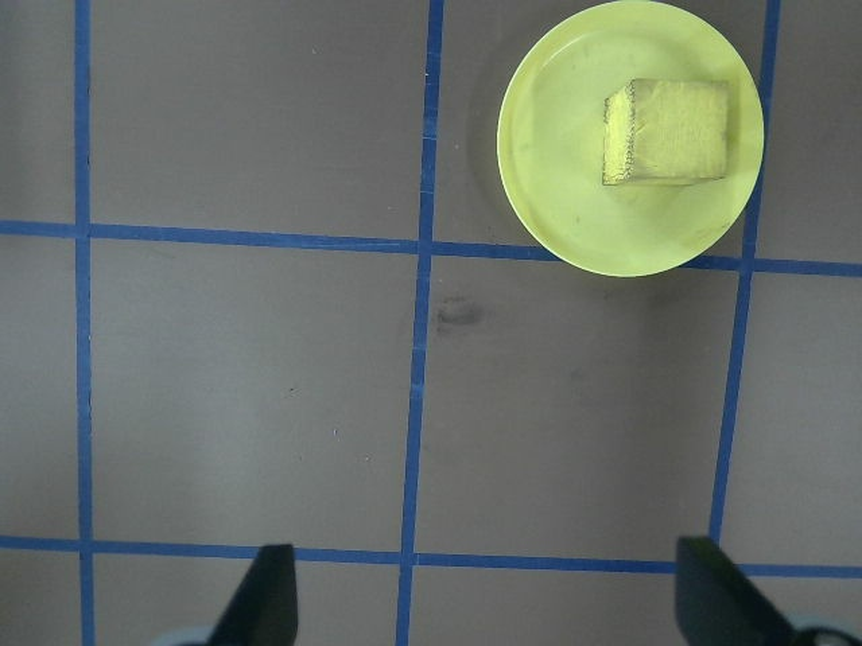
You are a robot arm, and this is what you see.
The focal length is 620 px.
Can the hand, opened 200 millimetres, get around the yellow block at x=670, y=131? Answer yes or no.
yes
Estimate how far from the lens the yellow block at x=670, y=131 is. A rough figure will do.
15 inches
